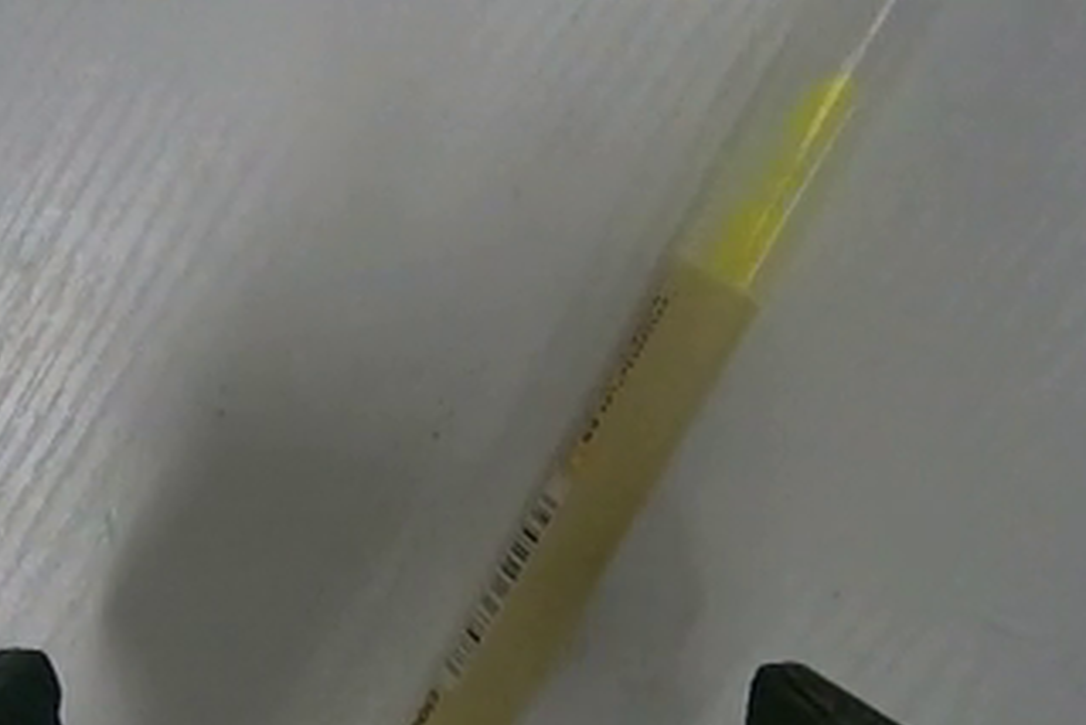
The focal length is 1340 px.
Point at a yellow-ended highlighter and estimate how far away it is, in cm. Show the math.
Pixel: (703, 301)
Opposite edges: (598, 394), (678, 440)
Span in the image = √((678 - 598)² + (440 - 394)²) = 92 px
Actual span ≈ 1.1 cm
Distance = focal length × actual span / span in the image = 1340 × 1.1 / 92 = 16.0 cm
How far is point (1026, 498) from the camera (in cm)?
16.4
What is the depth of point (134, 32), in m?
0.15
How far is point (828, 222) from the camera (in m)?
0.16
